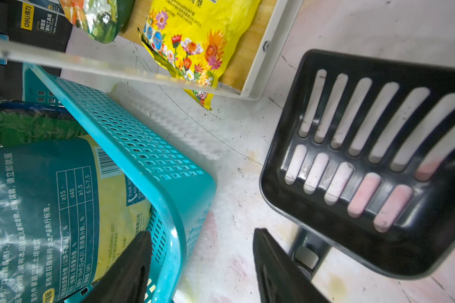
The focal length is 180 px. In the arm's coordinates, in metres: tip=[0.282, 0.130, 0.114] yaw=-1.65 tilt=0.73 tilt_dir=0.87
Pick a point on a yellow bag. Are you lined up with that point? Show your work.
Yellow bag: pixel (203, 5)
Going straight down, the gripper lands at: (265, 185)
Error right in the picture ~ -0.030 m
Error up in the picture ~ 0.138 m
Picture right, in the arm's axes = (cos(yaw), sin(yaw)) = (cos(-1.65), sin(-1.65)) = (-0.079, -0.997)
Picture up, in the arm's axes = (-sin(yaw), cos(yaw)) = (0.997, -0.079)
Move = error right * picture right + error up * picture up = -0.030 * (-0.079, -0.997) + 0.138 * (0.997, -0.079) = (0.140, 0.019) m
Goal = tip + move = (0.282, 0.130) + (0.140, 0.019) = (0.422, 0.149) m
Distance to move = sqrt(0.140**2 + 0.019**2) = 0.141 m
Lined up (within 0.02 m)? 0.141 >= 0.02, so no
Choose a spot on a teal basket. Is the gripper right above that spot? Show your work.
Teal basket: pixel (178, 186)
Going straight down, the gripper lands at: (265, 185)
Error right in the picture ~ -0.048 m
Error up in the picture ~ 0.008 m
Picture right, in the arm's axes = (cos(yaw), sin(yaw)) = (cos(-1.65), sin(-1.65)) = (-0.079, -0.997)
Picture up, in the arm's axes = (-sin(yaw), cos(yaw)) = (0.997, -0.079)
Move = error right * picture right + error up * picture up = -0.048 * (-0.079, -0.997) + 0.008 * (0.997, -0.079) = (0.012, 0.047) m
Goal = tip + move = (0.282, 0.130) + (0.012, 0.047) = (0.294, 0.177) m
Distance to move = sqrt(0.012**2 + 0.047**2) = 0.049 m
Lined up (within 0.02 m)? 0.049 >= 0.02, so no
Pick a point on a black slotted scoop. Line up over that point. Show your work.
Black slotted scoop: pixel (365, 168)
Going straight down, the gripper lands at: (265, 185)
Error right in the picture ~ 0.071 m
Error up in the picture ~ 0.027 m
Picture right, in the arm's axes = (cos(yaw), sin(yaw)) = (cos(-1.65), sin(-1.65)) = (-0.079, -0.997)
Picture up, in the arm's axes = (-sin(yaw), cos(yaw)) = (0.997, -0.079)
Move = error right * picture right + error up * picture up = 0.071 * (-0.079, -0.997) + 0.027 * (0.997, -0.079) = (0.021, -0.073) m
Goal = tip + move = (0.282, 0.130) + (0.021, -0.073) = (0.303, 0.057) m
Distance to move = sqrt(0.021**2 + (-0.073)**2) = 0.076 m
Lined up to begin with (within 0.02 m)? 0.076 >= 0.02, so no
